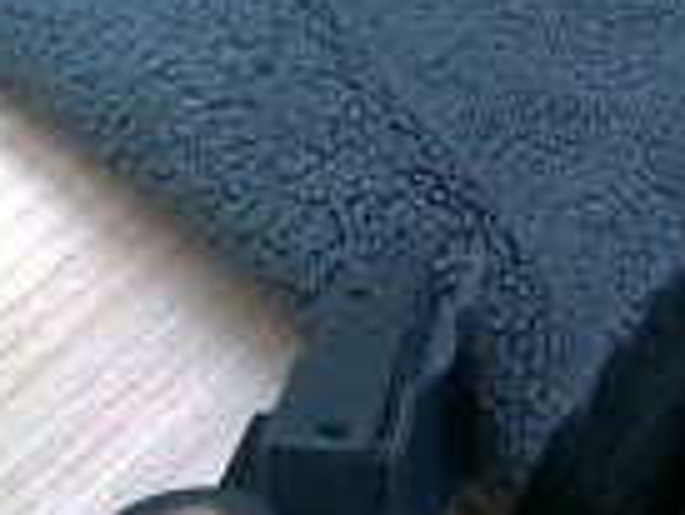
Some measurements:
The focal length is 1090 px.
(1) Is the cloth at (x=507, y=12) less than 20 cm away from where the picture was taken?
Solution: Yes
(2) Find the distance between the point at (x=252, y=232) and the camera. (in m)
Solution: Roughly 0.120 m.
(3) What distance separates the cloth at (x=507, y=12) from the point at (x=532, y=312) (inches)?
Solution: It comes to 2.2 in.
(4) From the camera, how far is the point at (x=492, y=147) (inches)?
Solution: That's 5.1 in.
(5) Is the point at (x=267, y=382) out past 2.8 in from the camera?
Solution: Yes
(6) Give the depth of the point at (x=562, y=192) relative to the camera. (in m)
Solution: 0.123 m or so.
